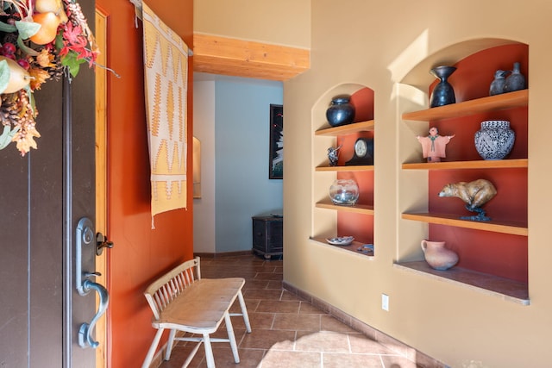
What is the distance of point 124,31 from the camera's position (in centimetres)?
203

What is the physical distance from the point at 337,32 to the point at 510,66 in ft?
5.20

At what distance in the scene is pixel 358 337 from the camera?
9.60 feet

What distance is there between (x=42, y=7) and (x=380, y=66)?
258 cm

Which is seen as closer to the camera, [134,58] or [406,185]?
[134,58]

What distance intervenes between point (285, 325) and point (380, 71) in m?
2.33

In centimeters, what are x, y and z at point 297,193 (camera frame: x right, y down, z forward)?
(24, 11, 399)

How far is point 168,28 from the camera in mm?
2480

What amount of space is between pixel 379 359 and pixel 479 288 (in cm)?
94

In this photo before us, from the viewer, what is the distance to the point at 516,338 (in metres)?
1.89

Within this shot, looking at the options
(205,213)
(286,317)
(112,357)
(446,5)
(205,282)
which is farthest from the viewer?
(205,213)

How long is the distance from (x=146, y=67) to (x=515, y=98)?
2097mm

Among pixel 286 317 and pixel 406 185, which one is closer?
pixel 406 185

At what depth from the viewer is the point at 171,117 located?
2.44 metres

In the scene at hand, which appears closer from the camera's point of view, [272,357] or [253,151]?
[272,357]

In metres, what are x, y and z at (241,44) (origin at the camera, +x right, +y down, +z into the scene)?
(-0.33, -1.34, 3.39)

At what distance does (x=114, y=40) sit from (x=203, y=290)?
1.75m

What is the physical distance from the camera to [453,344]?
224cm

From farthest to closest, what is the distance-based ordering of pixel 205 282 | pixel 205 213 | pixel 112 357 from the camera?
pixel 205 213 > pixel 205 282 > pixel 112 357

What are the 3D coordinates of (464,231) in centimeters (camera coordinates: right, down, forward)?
(133, 33, 249)

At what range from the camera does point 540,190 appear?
1775 millimetres

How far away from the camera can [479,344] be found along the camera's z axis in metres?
2.09

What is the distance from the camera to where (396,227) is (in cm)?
267
